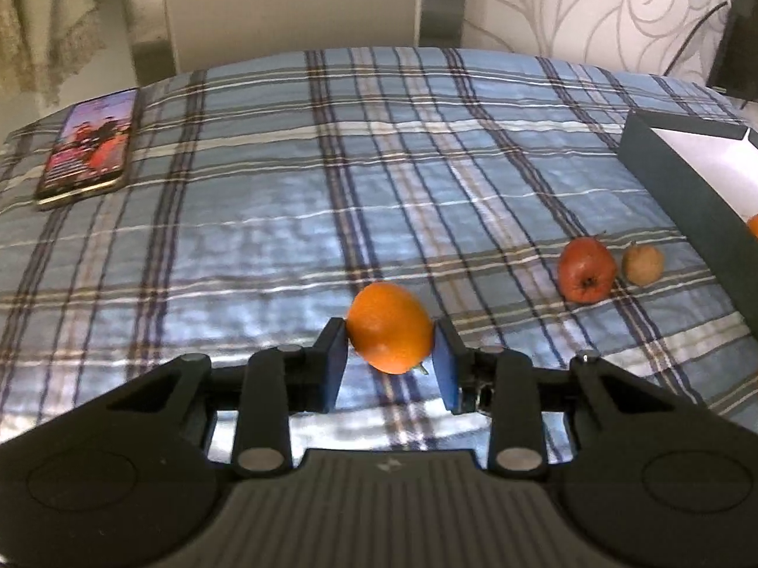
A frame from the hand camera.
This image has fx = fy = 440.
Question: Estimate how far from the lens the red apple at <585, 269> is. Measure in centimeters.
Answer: 18.9 cm

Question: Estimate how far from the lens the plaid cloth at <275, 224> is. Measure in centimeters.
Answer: 23.3 cm

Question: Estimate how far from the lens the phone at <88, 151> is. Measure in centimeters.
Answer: 27.3 cm

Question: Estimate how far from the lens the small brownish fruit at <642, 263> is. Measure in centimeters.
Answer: 20.2 cm

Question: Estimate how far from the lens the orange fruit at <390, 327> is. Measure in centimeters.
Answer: 14.1 cm

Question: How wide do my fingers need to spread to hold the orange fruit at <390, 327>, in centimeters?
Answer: 3.2 cm

